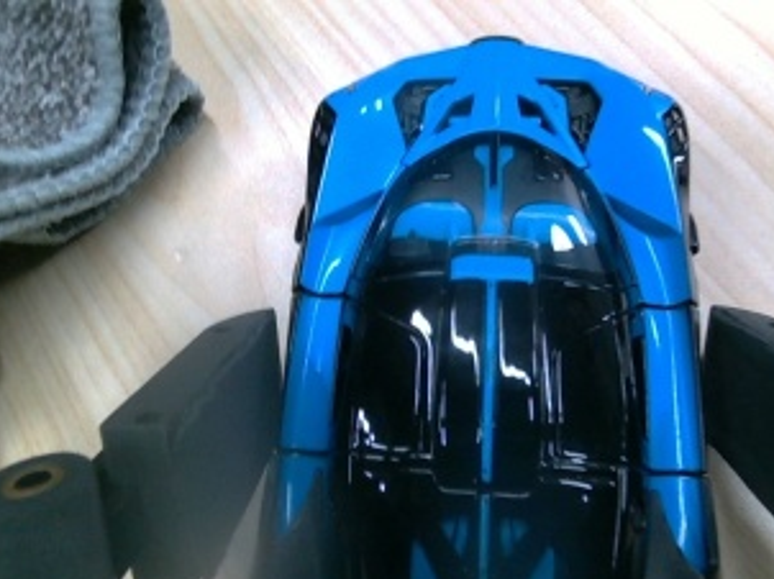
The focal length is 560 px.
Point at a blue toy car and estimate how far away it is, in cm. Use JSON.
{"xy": [488, 488], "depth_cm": 6.3}
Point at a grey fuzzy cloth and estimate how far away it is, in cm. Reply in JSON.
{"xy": [47, 96], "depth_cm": 11.0}
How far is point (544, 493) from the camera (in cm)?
6.4
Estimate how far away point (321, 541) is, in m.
0.065
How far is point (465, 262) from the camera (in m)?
0.076
